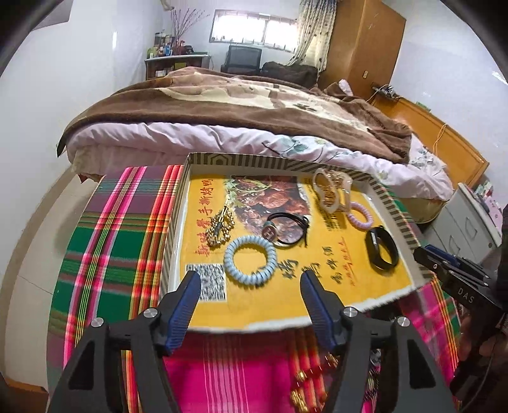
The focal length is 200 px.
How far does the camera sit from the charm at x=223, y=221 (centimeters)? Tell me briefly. Seen from the camera, the charm at x=223, y=221 lies at a depth of 21.9 cm.
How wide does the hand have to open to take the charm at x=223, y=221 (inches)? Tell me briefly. Side to side, the width of the charm at x=223, y=221 is about 0.9 in.
